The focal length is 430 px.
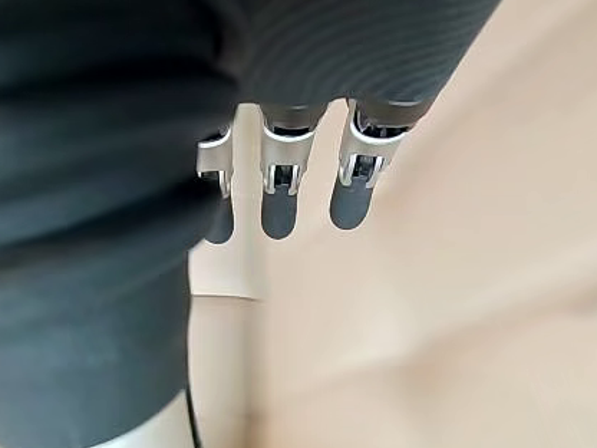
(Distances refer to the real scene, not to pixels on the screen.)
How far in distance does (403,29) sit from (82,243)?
0.185 feet

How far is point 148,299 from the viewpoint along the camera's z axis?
0.192ft

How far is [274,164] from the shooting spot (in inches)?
6.24

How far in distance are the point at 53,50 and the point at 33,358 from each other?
1.47 inches

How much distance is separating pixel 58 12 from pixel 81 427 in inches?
2.07

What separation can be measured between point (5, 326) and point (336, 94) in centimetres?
6.6

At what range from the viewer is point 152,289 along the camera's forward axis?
2.32 inches

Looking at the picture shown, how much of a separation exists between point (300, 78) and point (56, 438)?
0.226 ft

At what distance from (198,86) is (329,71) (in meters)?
0.029

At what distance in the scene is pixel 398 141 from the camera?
0.470 ft

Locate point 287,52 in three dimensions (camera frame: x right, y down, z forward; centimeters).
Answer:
(-0.2, -2.7, 7.2)

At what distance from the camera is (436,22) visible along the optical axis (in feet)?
0.238

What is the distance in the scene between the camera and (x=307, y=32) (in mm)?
69

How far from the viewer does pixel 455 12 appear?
0.235 feet

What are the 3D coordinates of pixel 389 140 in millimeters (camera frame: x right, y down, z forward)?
(27, -25, 141)

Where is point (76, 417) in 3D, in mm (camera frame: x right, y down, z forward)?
(-31, 27, 56)

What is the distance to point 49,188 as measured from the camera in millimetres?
46

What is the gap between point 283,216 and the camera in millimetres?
179
